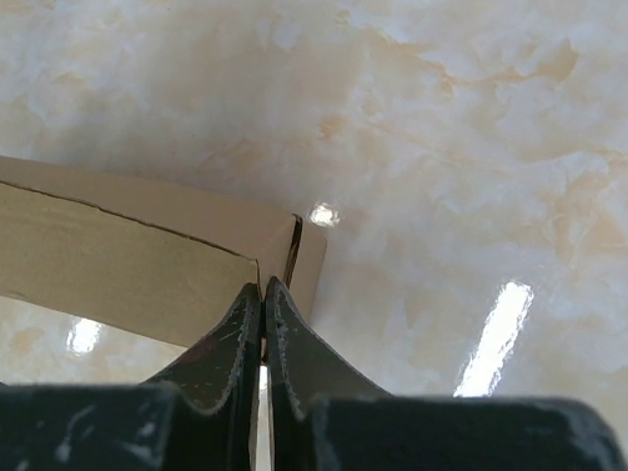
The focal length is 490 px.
Hey, is the box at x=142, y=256 within 1 in of your fingertips right now? (yes/no) No.
